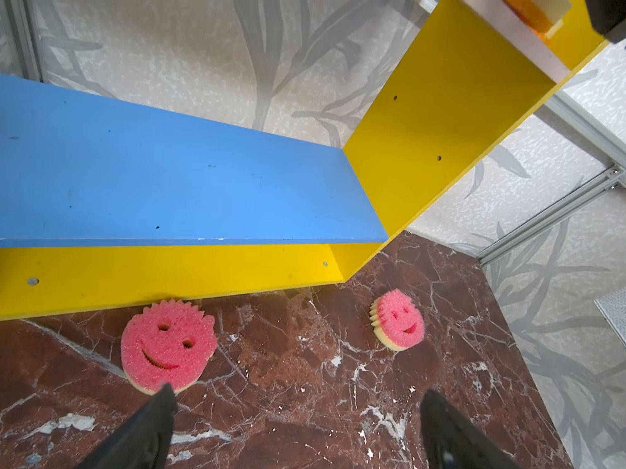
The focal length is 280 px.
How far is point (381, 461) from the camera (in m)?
0.403
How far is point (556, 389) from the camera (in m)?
0.685
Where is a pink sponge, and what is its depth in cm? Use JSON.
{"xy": [169, 343], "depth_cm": 32.7}
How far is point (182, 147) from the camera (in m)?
0.357
